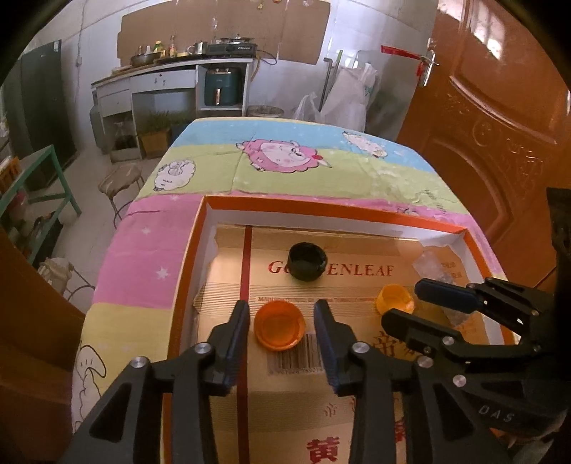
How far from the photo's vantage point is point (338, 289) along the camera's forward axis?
0.162 meters

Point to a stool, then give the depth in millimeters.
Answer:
(120, 180), 791 millimeters

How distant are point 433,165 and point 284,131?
2.076 feet

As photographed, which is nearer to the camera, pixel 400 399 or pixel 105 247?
pixel 400 399

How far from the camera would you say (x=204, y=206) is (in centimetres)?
16.4

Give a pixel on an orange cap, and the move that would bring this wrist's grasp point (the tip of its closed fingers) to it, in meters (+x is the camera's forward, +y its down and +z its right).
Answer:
(279, 329), offset (-0.004, 0.013, -0.002)

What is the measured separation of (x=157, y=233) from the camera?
17.4cm

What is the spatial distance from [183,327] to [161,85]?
1573 millimetres

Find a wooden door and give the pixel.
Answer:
[500,118]

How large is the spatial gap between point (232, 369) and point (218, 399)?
5.5 cm

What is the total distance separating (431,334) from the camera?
96mm

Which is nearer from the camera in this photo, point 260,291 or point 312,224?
point 260,291

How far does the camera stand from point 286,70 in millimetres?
1324

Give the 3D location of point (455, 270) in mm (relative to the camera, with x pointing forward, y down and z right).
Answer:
(196, 24, 200)

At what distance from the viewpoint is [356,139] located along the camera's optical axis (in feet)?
1.279

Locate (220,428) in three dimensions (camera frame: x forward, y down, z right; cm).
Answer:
(9.2, 10.4, -3.7)

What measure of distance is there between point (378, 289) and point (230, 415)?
143mm

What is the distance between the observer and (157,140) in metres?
1.287

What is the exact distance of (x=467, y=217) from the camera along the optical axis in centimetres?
29.5

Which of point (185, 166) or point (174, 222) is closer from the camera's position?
point (174, 222)

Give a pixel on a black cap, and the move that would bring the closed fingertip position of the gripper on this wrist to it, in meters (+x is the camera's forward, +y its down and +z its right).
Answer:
(307,261), offset (0.036, -0.025, 0.018)
